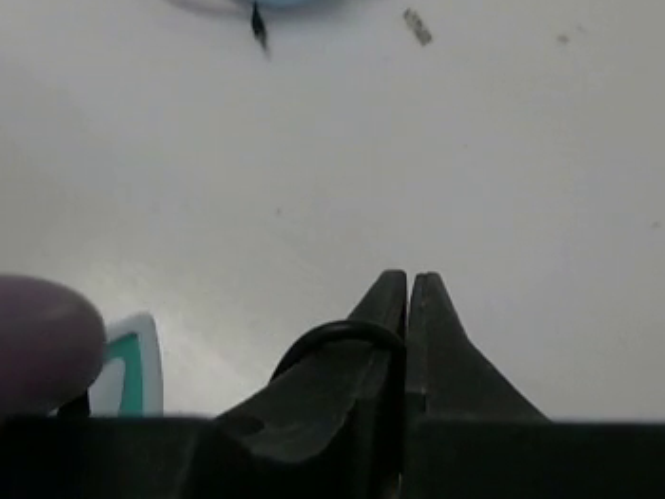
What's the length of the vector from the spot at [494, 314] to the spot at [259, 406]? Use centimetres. roughly 34.5 centimeters
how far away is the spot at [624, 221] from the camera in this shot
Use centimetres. roughly 43.2 centimeters
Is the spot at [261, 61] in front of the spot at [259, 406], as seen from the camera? no
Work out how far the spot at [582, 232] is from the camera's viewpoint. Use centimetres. roughly 43.0 centimeters
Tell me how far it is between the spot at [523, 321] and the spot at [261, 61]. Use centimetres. roughly 23.5 centimeters
